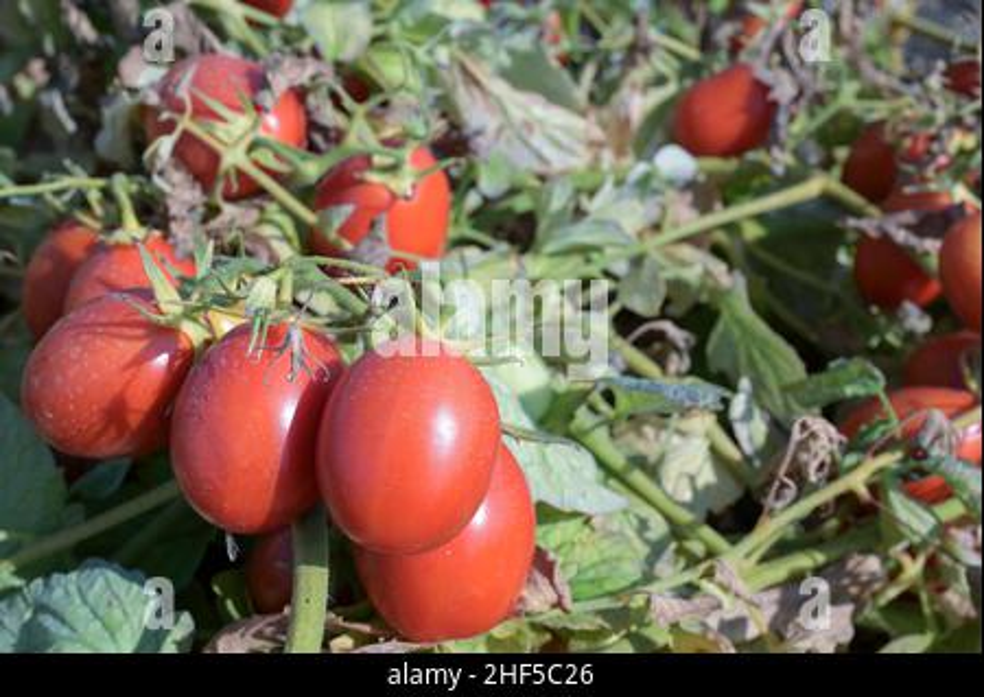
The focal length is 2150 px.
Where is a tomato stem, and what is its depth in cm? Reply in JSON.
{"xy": [643, 483], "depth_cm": 80.7}
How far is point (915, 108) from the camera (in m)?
0.917
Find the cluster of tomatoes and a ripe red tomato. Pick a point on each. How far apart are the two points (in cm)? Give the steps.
Cluster of tomatoes: at (285, 387), depth: about 62.4 cm
Ripe red tomato: at (407, 446), depth: about 61.3 cm
Gap across the image: about 4.0 cm
Depth gap = 62.4 - 61.3 = 1.1 cm
Straight-line distance = sqrt(gap across the image^2 + depth gap^2) = sqrt(4.0^2 + 1.1^2) = 4.1 cm
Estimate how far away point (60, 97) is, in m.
0.885
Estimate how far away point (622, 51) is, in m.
0.996
